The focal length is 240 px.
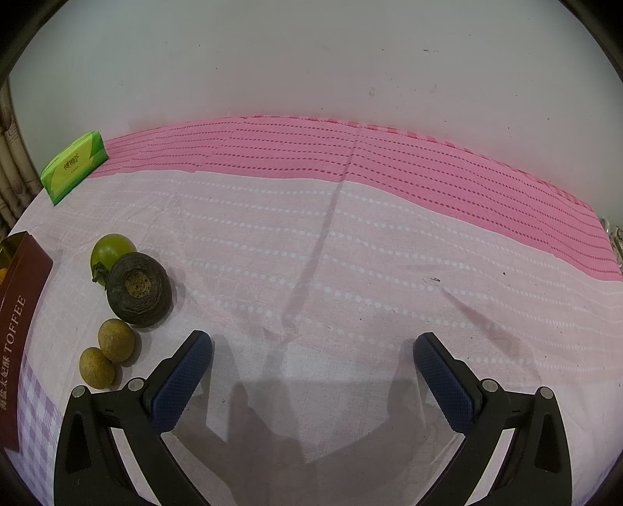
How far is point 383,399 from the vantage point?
9.6 cm

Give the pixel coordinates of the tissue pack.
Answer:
(74,167)

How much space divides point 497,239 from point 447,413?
162 millimetres

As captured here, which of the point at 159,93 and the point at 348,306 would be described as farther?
the point at 159,93

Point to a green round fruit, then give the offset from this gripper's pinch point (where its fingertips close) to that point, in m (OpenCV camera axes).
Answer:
[112,249], offset (-0.125, -0.046, -0.019)

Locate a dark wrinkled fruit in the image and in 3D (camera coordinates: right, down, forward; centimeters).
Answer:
[139, 288], at (-9.4, 1.3, 10.5)

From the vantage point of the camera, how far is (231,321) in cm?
12.0

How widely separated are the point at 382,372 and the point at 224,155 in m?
0.24

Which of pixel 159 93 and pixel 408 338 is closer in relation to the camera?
pixel 408 338

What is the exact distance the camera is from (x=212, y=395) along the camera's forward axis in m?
0.10

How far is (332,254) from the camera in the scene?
0.14m

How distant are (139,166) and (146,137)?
4.84 inches

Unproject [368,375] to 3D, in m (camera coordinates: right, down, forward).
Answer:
(0.026, 0.053, 0.103)

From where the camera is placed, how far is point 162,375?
0.07 metres

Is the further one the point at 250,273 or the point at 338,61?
the point at 338,61

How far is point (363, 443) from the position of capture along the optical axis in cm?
8.4

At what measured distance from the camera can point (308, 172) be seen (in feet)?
0.65

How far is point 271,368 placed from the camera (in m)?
0.11

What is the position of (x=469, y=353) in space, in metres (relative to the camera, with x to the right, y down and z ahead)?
(0.088, 0.050, 0.107)

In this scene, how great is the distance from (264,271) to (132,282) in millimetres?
78
